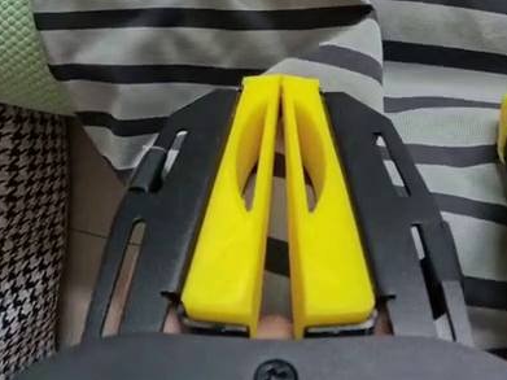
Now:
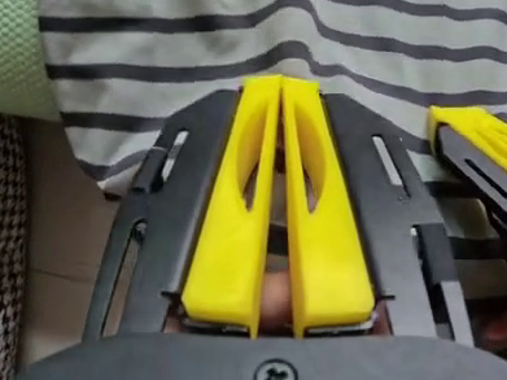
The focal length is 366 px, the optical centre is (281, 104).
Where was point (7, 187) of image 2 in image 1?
[45, 155]
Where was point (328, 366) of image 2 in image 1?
on the gripper
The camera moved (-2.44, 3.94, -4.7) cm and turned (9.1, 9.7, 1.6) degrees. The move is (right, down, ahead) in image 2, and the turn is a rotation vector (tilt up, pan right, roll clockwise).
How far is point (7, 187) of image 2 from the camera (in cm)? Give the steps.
Match in image 1: (45, 155)
Lens distortion: too large to triangulate
Estimated depth ≈ 47.5 cm
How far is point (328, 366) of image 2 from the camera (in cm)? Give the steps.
Match in image 1: it moves with the camera, so can't triangulate
Estimated depth ≈ 4.8 cm
